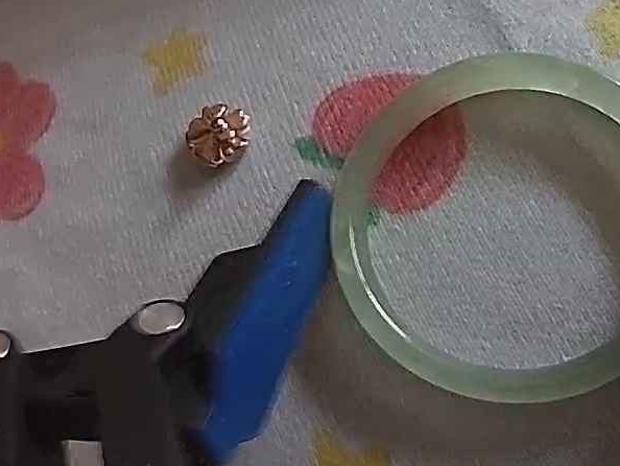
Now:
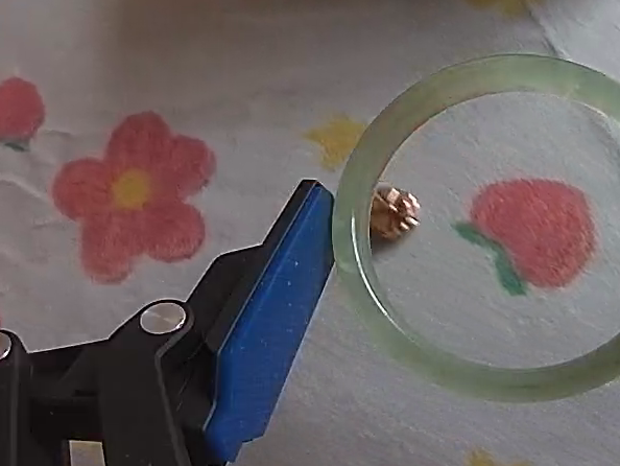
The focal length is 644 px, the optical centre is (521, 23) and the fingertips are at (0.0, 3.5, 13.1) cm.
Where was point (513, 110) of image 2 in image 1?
out of view
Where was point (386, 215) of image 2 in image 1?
[210, 138]
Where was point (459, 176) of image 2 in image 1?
[302, 81]
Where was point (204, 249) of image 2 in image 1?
[45, 204]
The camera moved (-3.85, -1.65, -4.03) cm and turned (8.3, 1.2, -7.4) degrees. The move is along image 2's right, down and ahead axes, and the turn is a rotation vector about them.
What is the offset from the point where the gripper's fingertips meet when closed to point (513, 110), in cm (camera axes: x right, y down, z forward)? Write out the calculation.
In image 1: out of view, so can't triangulate
Estimated depth: about 19.6 cm
Right of the camera = (x - centre x) * depth / focal length = (513 - 521) * 19.6 / 644 = -0.2 cm
Down from the camera = (y - centre y) * depth / focal length = (110 - 23) * 19.6 / 644 = 2.6 cm
Offset = (right, down, depth) - fingertips = (-0.2, 2.6, 19.6) - (0.0, 3.5, 13.1) = (-0.2, -0.9, 6.5) cm
If I closed now, would that point be between the fingertips? no
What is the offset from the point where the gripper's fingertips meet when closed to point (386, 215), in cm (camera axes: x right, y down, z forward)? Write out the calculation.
In image 1: (210, 138)
Lens distortion: too large to triangulate
Estimated depth: about 16.3 cm
Right of the camera: about -3.6 cm
Down from the camera: about 5.1 cm
Offset = (right, down, depth) - fingertips = (-3.6, 5.1, 16.3) - (0.0, 3.5, 13.1) = (-3.6, 1.6, 3.2) cm
If I closed now, would that point be between the fingertips? no
